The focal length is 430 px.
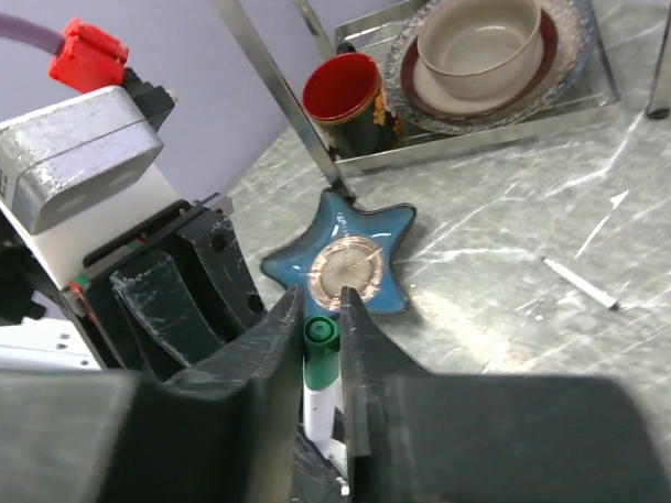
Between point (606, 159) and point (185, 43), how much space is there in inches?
22.60

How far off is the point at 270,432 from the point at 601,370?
1.416 ft

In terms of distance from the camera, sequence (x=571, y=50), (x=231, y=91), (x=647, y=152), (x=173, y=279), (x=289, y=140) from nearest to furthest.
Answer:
(x=173, y=279)
(x=647, y=152)
(x=571, y=50)
(x=231, y=91)
(x=289, y=140)

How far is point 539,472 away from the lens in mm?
30

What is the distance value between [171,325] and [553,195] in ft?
1.546

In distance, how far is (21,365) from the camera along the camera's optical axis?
402 millimetres

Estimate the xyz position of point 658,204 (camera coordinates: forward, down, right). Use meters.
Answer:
(0.450, -0.050, 0.340)

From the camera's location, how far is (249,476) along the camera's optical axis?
0.211ft

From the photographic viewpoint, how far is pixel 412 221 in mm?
527

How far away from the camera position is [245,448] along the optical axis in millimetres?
56

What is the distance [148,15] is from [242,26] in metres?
0.261

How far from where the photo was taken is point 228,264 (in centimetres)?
18.5

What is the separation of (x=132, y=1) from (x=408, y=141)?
0.402 meters

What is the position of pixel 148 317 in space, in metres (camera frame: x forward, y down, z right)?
(0.159, 0.024, -0.069)

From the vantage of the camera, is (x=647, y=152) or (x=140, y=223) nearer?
(x=140, y=223)

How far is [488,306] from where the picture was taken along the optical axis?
475mm

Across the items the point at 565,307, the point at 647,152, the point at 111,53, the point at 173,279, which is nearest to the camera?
the point at 111,53

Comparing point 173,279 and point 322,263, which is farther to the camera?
point 322,263

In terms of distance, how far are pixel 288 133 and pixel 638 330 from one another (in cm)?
57.7

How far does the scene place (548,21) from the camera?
1.767 feet

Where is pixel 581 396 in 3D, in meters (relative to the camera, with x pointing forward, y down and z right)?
(0.034, 0.011, 0.019)

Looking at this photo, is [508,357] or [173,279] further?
[508,357]

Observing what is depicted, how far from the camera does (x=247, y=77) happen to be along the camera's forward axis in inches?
27.44
